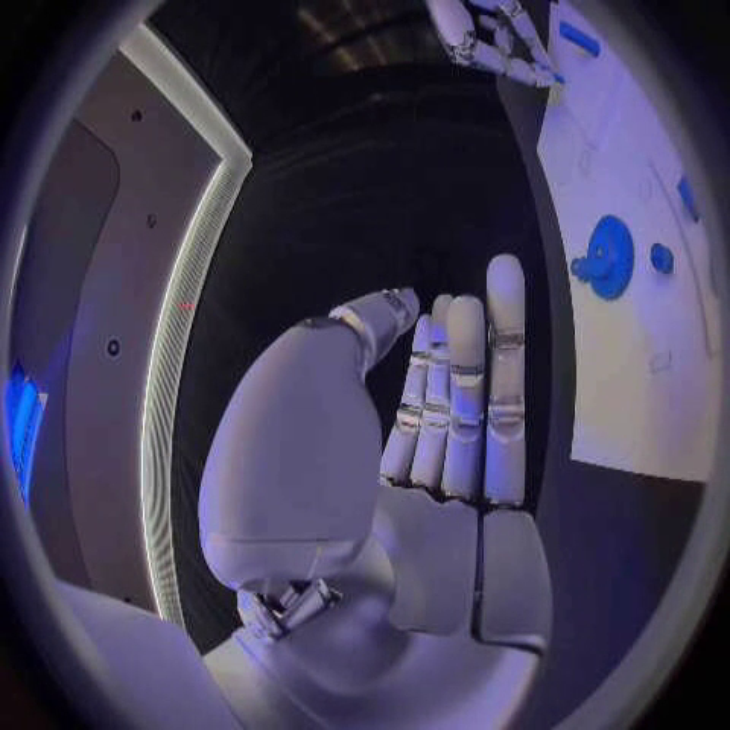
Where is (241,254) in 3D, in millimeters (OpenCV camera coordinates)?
(-686, -483, 937)

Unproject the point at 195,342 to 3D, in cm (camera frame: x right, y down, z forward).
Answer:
(-105.3, -11.6, 100.7)

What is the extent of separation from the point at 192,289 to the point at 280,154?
0.889m

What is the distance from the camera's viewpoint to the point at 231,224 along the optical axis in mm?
1042

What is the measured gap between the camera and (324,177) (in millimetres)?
806

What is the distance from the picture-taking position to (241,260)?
928 mm

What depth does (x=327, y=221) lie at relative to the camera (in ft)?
2.462

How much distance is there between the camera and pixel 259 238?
35.44 inches

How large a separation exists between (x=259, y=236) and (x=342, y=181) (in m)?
0.481

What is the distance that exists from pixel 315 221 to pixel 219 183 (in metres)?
0.939

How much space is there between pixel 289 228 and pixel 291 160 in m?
0.477

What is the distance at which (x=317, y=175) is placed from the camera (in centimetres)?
82.6

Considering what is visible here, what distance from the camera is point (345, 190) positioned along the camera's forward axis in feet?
2.450

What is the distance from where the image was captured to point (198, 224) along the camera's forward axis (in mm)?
946
